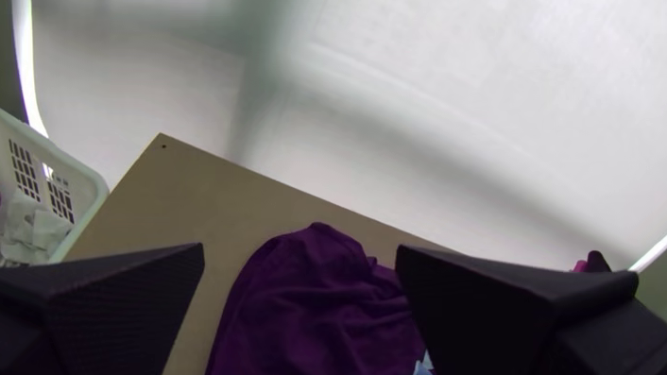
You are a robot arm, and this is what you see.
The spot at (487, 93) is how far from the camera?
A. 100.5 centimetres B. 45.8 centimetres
B. 45.8 centimetres
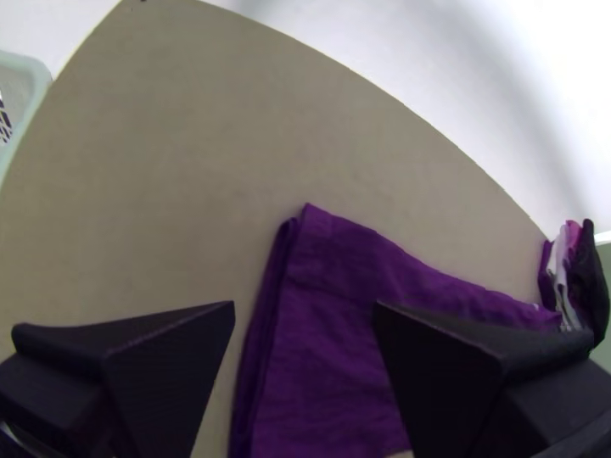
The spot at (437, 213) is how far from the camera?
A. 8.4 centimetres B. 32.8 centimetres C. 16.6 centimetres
B. 32.8 centimetres
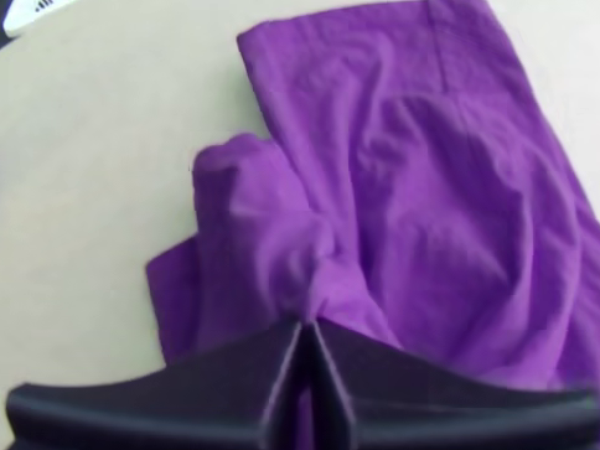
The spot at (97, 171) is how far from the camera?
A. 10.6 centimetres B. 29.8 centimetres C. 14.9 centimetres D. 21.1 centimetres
B. 29.8 centimetres
